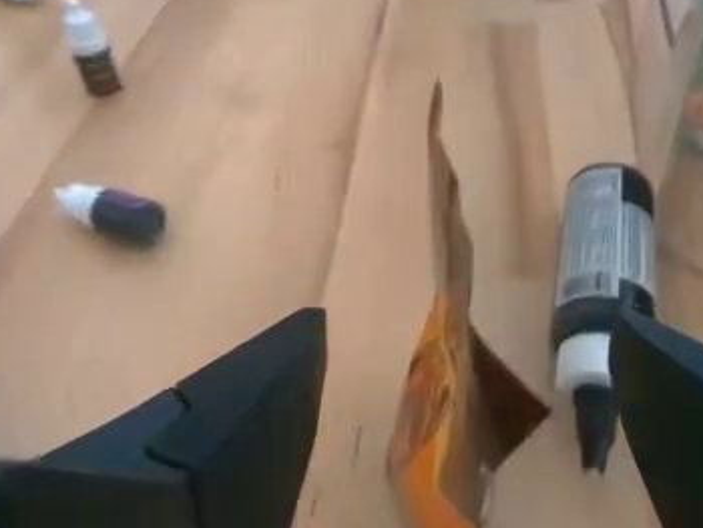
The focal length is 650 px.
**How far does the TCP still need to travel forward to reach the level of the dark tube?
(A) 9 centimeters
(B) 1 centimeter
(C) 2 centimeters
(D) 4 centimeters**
A

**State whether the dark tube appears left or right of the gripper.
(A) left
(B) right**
B

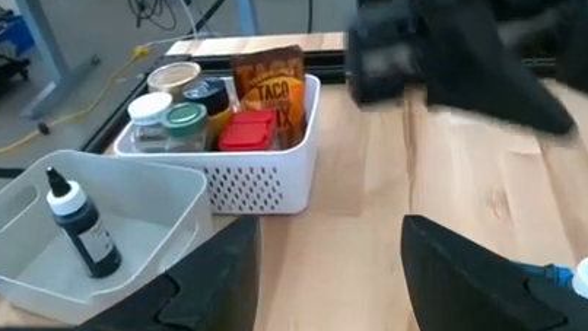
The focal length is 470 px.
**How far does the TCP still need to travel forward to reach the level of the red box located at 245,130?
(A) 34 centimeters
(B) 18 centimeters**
A

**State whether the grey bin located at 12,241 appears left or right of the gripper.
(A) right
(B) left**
B

